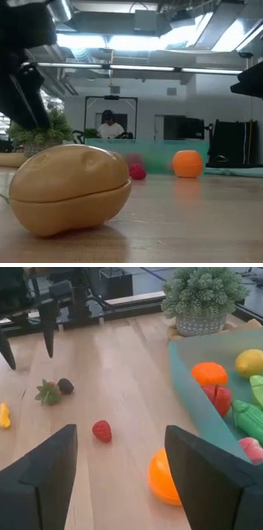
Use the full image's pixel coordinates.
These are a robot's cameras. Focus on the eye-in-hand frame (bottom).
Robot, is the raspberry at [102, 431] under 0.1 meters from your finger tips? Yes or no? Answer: no
